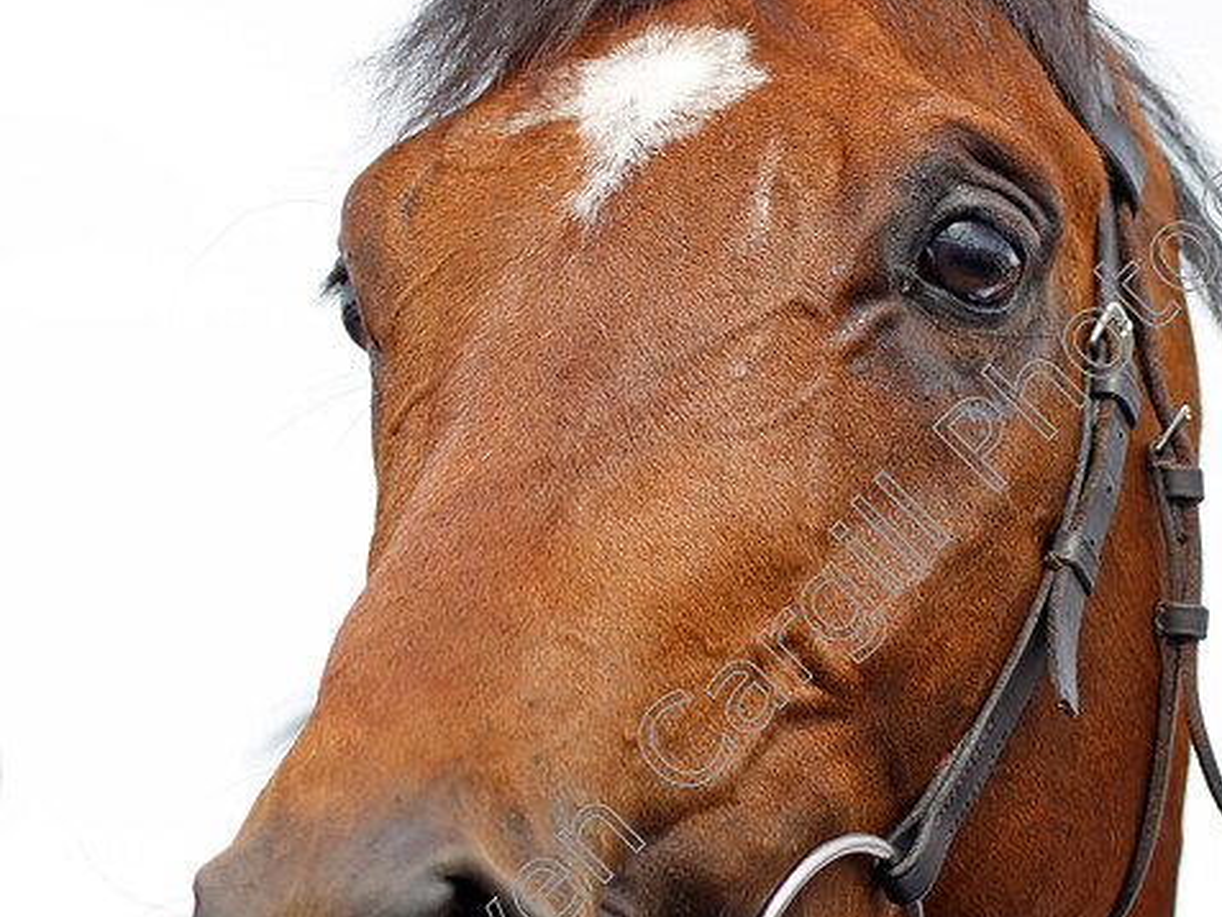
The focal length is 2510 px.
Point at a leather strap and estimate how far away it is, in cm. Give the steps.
Location: (1046, 605)
Endpoints: (913, 902), (1113, 201)
Span in pixels = √((1113 − 913)² + (902 − 201)²) = 729 px
Physical span ≈ 26.9 cm
Depth = focal length × physical span ÷ span in pixels = 2510 × 26.9 ÷ 729 = 92.6 cm
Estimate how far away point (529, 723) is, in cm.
76.3
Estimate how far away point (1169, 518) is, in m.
1.02
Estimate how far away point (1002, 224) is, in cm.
91.8
